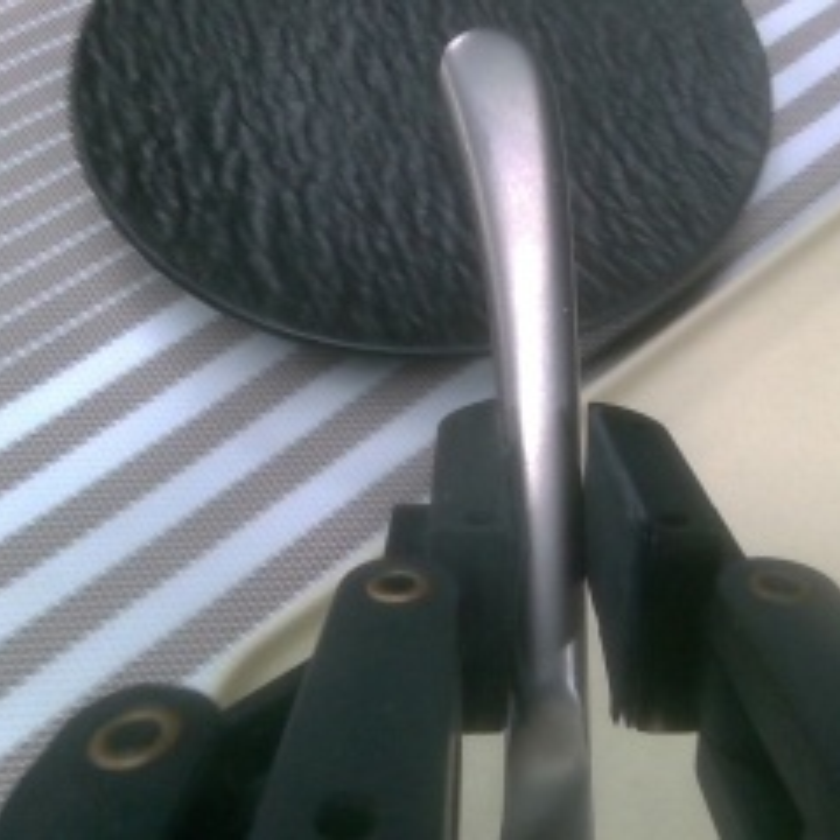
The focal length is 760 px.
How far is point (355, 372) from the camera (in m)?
0.207
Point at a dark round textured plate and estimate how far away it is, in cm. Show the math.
Location: (264, 138)
Opposite edges: (89, 176), (754, 176)
Size in pixels = 754 - 89 = 665 px
Real size: about 18.3 cm
Depth = focal length * real size / size in pixels = 760 * 18.3 / 665 = 20.9 cm
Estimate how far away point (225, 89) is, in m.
0.230
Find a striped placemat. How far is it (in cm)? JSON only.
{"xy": [57, 470], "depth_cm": 19.2}
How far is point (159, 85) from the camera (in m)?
0.225
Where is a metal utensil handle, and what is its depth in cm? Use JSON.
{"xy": [495, 92], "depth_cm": 10.2}
